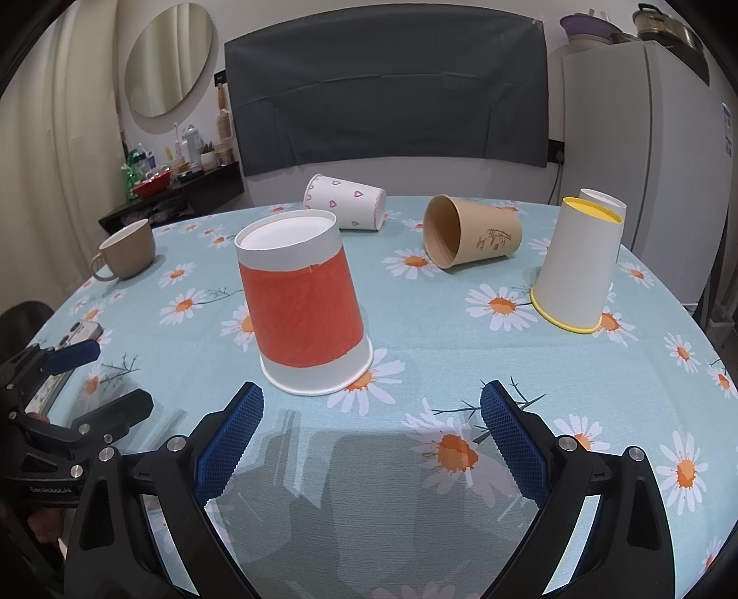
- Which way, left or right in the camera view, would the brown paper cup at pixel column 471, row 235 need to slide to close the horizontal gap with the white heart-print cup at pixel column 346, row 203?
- left
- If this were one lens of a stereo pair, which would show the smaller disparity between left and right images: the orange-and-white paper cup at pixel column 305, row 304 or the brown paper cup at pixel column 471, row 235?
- the brown paper cup
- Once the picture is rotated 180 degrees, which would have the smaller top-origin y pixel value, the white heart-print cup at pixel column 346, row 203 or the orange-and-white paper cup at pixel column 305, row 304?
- the orange-and-white paper cup
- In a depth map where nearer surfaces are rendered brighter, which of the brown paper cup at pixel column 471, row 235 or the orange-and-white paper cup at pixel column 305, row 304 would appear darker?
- the brown paper cup
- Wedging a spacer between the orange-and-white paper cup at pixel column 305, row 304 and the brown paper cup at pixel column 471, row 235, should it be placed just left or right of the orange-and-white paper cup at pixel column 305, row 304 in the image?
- right
